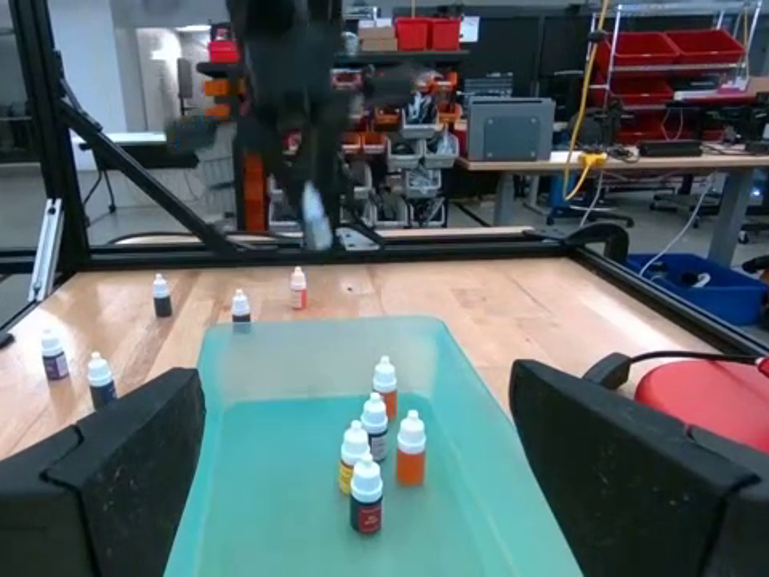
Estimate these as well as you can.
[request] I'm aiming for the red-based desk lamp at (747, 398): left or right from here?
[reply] right
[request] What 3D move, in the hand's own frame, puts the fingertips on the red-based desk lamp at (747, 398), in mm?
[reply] right: 290 millimeters, then down: 138 millimeters, then forward: 209 millimeters
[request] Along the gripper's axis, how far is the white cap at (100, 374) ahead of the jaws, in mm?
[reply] 257 millimeters
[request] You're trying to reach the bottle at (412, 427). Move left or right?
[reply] right
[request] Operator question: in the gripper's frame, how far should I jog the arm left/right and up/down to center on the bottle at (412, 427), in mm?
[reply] right: 53 millimeters, then down: 136 millimeters
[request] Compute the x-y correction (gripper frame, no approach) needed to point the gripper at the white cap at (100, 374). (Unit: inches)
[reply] left: 6.9 inches, then down: 5.8 inches
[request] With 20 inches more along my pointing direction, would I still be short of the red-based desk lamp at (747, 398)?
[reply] no
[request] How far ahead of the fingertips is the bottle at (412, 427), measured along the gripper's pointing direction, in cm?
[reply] 17.5 centimeters
